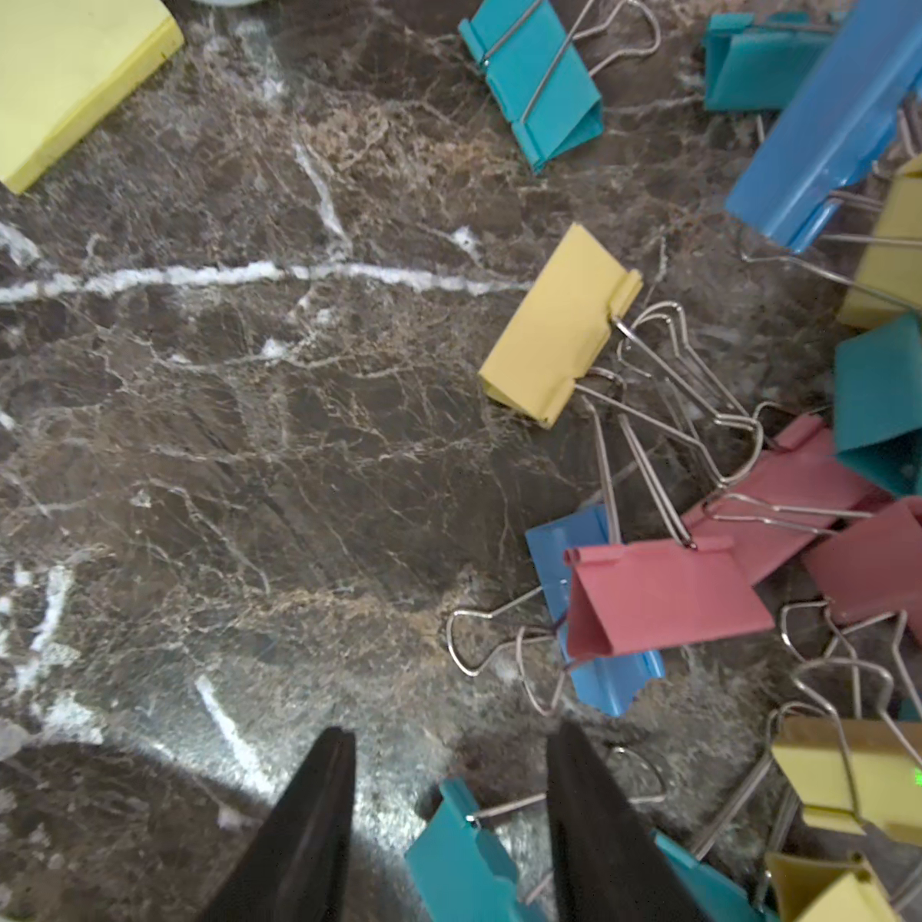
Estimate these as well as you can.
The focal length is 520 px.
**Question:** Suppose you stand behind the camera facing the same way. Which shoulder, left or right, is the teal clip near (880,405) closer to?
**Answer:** right

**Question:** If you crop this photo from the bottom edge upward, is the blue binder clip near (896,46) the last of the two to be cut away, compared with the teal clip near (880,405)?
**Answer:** yes

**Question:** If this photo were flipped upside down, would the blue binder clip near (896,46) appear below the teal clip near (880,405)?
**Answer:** yes

